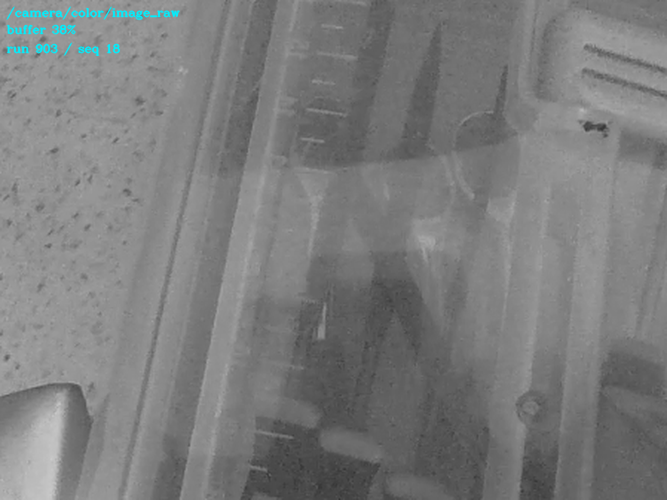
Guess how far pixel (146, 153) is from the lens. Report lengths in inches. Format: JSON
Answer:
{"result_in": 8.8}
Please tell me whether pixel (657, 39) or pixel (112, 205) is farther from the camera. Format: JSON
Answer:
{"result": "pixel (112, 205)"}
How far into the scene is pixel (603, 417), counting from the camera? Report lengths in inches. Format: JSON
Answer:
{"result_in": 3.4}
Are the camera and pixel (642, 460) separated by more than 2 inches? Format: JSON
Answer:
{"result": true}
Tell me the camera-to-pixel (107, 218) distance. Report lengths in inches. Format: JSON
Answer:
{"result_in": 8.7}
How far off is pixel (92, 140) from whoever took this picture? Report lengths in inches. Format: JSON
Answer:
{"result_in": 8.9}
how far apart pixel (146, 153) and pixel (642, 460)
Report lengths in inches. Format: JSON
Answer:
{"result_in": 7.7}
